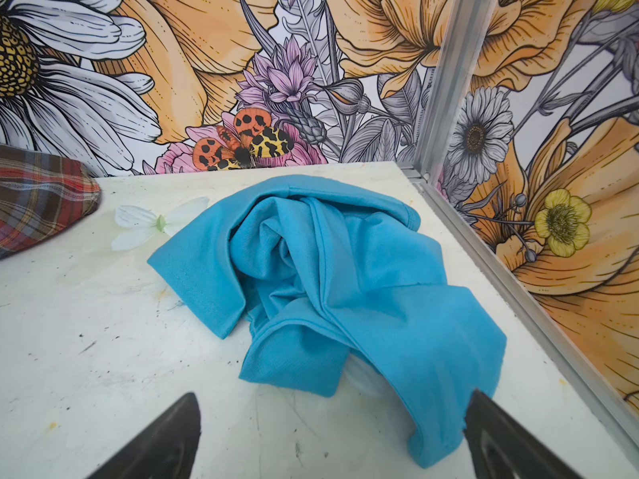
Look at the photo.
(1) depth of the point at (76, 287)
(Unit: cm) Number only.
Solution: 25.0
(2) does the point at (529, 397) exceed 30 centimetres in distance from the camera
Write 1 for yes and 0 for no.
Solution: 0
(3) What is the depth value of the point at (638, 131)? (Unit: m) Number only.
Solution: 0.207
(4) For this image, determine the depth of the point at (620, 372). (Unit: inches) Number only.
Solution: 8.8
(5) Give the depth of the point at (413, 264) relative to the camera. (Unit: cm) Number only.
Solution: 21.6
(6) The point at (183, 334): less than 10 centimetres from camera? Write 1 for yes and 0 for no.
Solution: 0
